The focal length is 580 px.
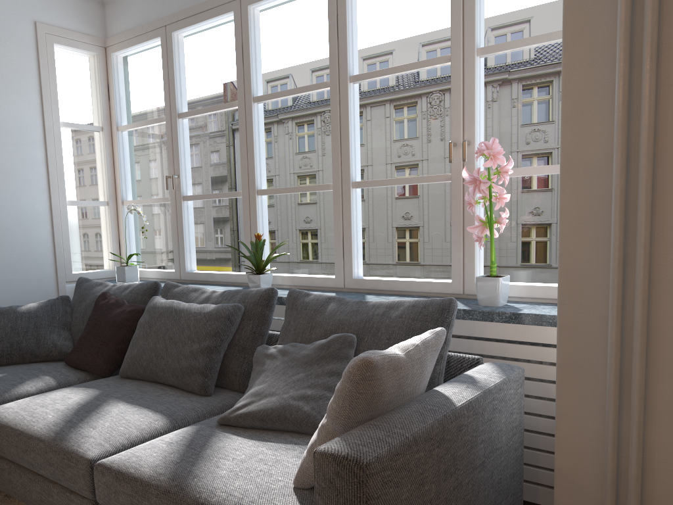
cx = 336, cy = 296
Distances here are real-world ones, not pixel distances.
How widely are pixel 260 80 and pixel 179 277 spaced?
34.3 m

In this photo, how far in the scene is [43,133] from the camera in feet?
12.6

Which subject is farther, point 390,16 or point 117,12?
point 390,16

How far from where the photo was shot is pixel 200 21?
140 inches

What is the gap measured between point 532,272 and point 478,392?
184ft

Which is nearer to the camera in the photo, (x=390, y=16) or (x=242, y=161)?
(x=242, y=161)

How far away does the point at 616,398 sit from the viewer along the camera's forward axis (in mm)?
1435

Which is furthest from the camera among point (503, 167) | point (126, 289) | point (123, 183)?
point (123, 183)

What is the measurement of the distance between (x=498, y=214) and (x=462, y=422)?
5731cm

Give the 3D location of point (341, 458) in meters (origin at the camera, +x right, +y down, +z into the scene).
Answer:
(0.01, 0.36, 1.30)

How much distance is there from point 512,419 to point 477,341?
1.49ft

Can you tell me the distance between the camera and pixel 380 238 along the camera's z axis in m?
62.3

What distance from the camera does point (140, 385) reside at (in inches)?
107

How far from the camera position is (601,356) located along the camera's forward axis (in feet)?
4.85

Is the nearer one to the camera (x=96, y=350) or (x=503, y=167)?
(x=503, y=167)

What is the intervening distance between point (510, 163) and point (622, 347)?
1.12 metres

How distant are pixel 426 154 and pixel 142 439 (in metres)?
59.7

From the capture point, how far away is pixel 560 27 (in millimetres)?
50750

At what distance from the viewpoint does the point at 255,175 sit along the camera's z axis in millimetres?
3426

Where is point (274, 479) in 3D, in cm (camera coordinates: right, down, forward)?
(-18, 53, 169)

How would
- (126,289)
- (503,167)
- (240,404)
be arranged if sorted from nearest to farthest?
(240,404) < (503,167) < (126,289)

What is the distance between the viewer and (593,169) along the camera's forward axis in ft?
4.72

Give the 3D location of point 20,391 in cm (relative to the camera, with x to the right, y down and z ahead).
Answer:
(-150, 45, 275)
